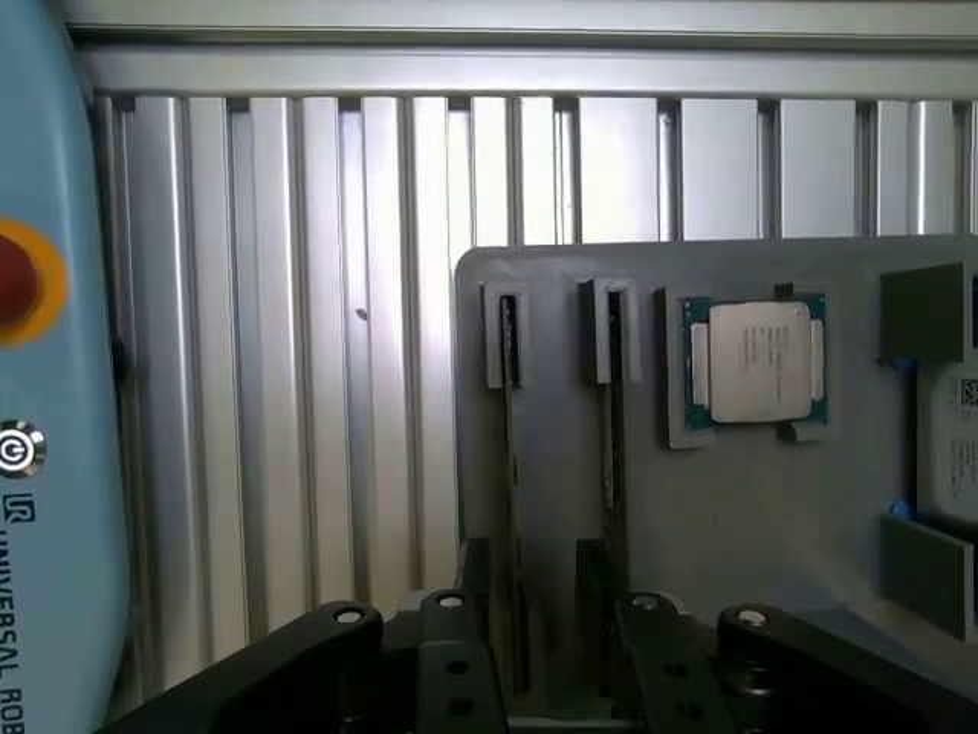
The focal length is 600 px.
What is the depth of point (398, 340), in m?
0.227
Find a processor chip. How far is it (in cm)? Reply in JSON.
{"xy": [758, 340], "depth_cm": 21.2}
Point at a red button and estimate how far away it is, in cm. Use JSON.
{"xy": [25, 294], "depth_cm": 16.8}
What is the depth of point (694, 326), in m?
0.211
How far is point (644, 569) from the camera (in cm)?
22.6
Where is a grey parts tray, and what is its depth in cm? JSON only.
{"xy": [766, 516], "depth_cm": 22.9}
